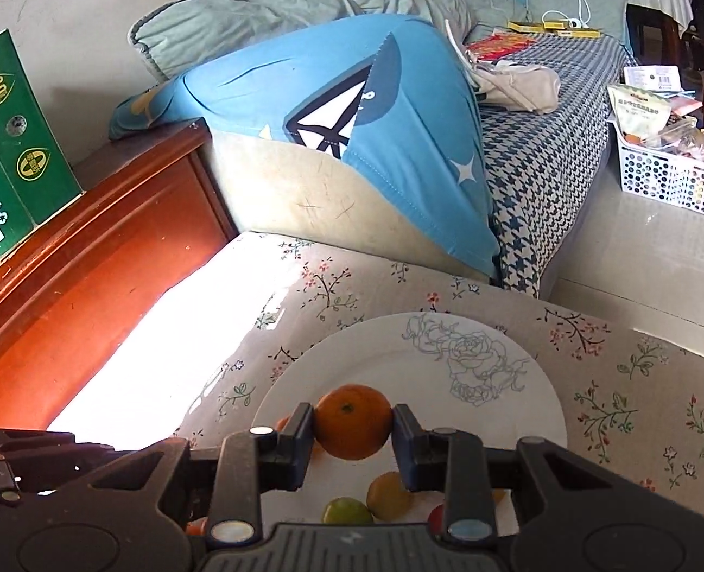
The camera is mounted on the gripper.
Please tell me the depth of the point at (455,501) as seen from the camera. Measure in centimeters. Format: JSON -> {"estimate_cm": 6.3}
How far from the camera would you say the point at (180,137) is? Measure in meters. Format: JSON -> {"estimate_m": 0.401}
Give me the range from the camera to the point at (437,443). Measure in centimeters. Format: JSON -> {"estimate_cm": 9.7}
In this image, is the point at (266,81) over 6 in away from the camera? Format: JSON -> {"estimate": true}
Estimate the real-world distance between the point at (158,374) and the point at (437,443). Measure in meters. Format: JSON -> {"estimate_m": 0.334}
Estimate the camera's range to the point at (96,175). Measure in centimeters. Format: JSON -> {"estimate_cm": 38.5}
